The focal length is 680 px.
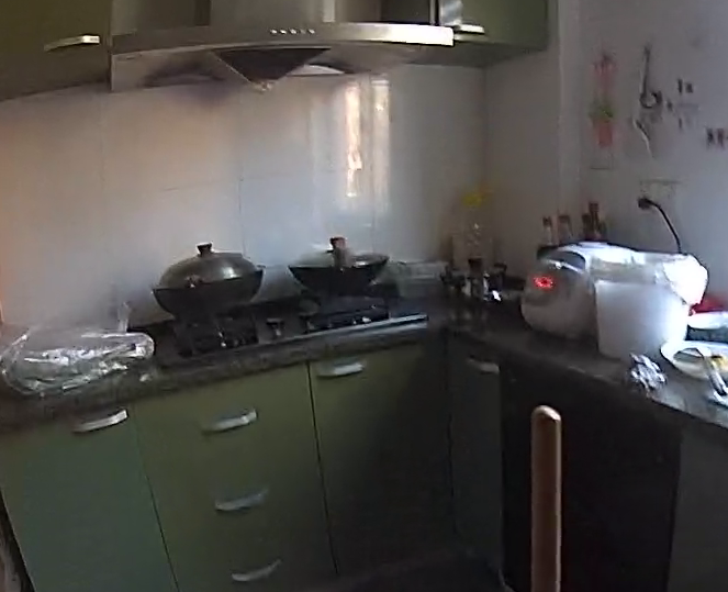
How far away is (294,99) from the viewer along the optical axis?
7.286 feet

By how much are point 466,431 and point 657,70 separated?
1173 millimetres

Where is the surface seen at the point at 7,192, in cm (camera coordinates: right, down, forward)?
(-113.3, -37.9, 190.8)

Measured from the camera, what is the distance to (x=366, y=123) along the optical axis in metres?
2.325

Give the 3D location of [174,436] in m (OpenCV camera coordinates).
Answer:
(-0.494, 0.329, 1.658)

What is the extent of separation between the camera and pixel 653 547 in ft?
3.771

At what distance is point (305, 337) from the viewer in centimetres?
179.8

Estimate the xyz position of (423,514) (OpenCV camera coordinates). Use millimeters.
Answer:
(169, 651, 1947)

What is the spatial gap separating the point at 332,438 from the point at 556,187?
104.7 centimetres

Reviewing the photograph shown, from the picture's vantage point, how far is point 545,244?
7.007 feet

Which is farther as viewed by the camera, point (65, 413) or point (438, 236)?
point (438, 236)

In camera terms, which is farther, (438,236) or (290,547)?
(438,236)

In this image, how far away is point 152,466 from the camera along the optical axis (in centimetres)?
164.4

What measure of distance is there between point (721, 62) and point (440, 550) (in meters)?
1.675

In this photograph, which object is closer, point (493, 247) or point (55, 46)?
point (55, 46)

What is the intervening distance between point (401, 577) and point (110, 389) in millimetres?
1061

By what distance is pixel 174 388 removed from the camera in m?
1.648

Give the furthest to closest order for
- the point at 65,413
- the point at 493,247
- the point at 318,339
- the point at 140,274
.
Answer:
the point at 493,247 > the point at 140,274 > the point at 318,339 > the point at 65,413

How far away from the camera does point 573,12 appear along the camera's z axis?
1.999 metres

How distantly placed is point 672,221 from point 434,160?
0.955 m

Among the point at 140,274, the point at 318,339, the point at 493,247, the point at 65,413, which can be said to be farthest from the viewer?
the point at 493,247

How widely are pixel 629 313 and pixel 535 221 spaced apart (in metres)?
0.888

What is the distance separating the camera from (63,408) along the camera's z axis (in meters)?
1.549
